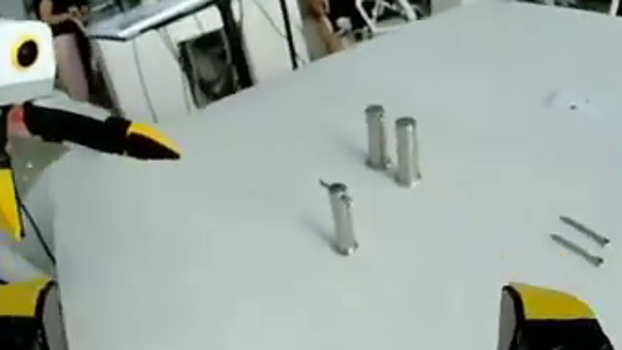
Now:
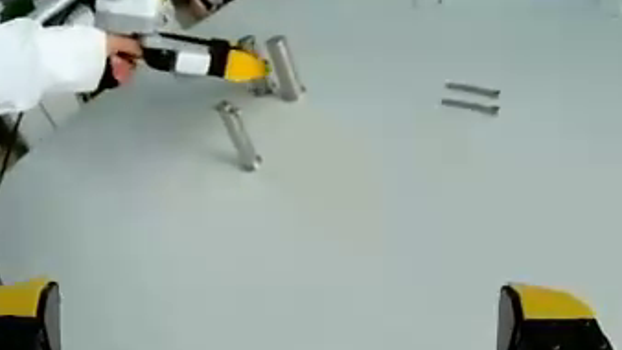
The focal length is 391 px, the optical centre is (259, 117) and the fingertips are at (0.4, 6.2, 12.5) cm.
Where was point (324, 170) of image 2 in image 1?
[417, 280]
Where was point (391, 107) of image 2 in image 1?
[500, 228]
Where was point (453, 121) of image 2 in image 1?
[557, 263]
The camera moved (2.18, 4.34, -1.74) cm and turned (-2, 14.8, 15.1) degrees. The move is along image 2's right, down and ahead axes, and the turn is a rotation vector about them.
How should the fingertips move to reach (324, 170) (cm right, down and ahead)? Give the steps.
Match in image 1: (417, 280)
Lens distortion: too large to triangulate
Depth ≈ 29.2 cm
Right of the camera = (x - centre x) · depth / focal length = (324 - 259) · 29.2 / 391 = 4.9 cm
Down from the camera = (y - centre y) · depth / focal length = (170 - 117) · 29.2 / 391 = 4.0 cm
Offset = (right, down, depth) - fingertips = (4.9, 4.0, 29.2) - (0.4, 6.2, 12.5) = (4.5, -2.2, 16.7) cm
Would closing now pinch that exact spot? no
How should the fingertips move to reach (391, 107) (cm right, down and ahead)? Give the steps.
Match in image 1: (500, 228)
Lens distortion: too large to triangulate
Depth ≈ 32.6 cm
Right of the camera ≈ 11.4 cm
Down from the camera ≈ -0.8 cm
Offset = (right, down, depth) - fingertips = (11.4, -0.8, 32.6) - (0.4, 6.2, 12.5) = (11.0, -7.0, 20.1) cm
Would closing now pinch that exact spot? no
